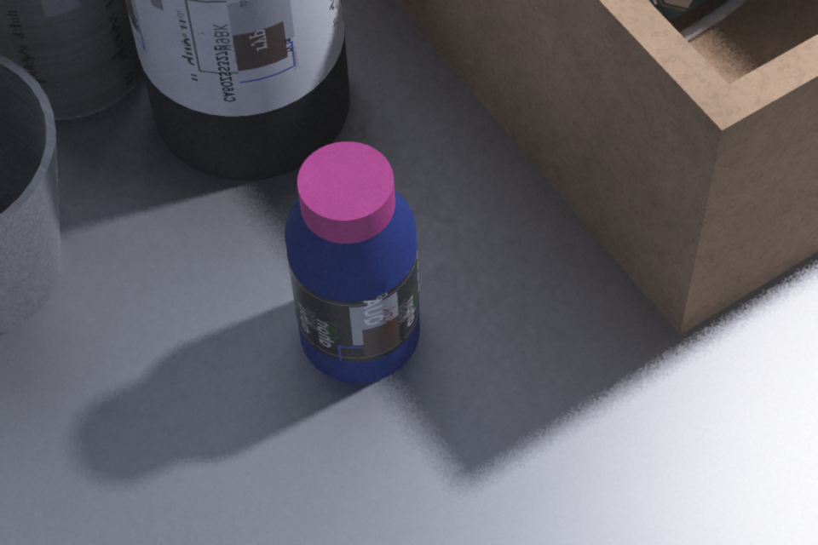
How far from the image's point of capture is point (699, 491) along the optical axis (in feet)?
1.949

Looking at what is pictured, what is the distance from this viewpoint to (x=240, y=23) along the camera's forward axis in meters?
0.591

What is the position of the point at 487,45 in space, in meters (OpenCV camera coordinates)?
(0.029, -0.083, 0.649)

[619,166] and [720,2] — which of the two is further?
[720,2]

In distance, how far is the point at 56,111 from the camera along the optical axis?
2.211 ft

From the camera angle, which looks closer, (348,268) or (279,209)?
(348,268)

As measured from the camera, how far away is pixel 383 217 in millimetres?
553

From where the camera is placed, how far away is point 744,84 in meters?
0.534

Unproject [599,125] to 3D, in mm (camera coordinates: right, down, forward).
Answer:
(64, -49, 599)

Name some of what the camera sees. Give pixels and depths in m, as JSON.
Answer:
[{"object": "bottle", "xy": [353, 265], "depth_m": 0.561}]

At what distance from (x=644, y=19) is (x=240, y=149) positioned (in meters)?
0.171

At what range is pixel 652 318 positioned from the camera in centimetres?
63.0

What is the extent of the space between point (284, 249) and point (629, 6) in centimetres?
16.8

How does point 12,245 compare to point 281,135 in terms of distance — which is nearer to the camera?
point 12,245

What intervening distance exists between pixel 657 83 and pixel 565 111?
2.92 inches

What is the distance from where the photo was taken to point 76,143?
67.8cm

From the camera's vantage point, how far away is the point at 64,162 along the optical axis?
67.3 centimetres

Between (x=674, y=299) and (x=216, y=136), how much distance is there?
17.4cm
